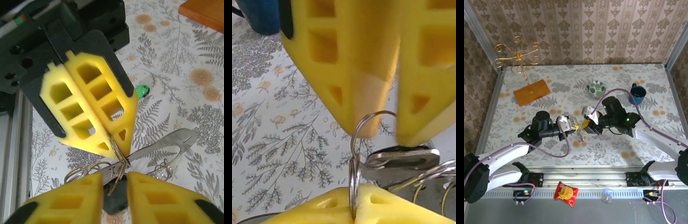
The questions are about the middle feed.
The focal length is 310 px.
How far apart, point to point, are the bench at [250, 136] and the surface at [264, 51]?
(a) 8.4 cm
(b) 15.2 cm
(b) 15.2 cm
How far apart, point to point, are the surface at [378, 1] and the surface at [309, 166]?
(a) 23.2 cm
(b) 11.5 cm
(a) 23.2 cm
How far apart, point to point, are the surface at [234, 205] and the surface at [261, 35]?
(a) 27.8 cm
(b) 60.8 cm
(a) 27.8 cm
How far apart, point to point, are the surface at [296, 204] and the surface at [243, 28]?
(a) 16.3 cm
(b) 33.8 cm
(b) 33.8 cm
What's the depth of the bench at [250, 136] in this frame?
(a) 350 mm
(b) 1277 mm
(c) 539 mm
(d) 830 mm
(a) 350 mm
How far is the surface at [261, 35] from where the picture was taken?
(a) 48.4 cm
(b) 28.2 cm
(a) 48.4 cm
